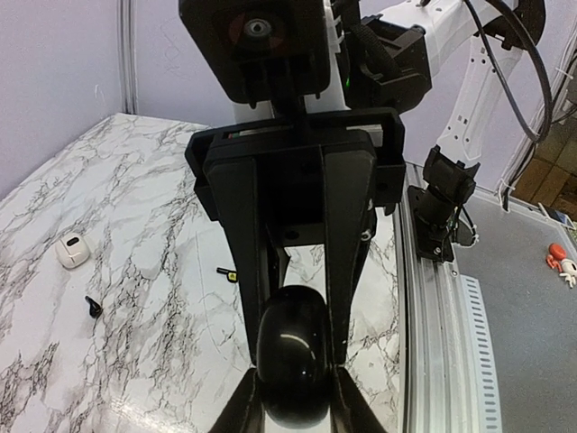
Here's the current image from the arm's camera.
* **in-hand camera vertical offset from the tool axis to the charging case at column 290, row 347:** Up 0.025 meters
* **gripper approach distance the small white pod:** 0.217 meters
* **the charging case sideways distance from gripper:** Left 0.002 meters
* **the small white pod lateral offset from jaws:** Left 0.291 meters
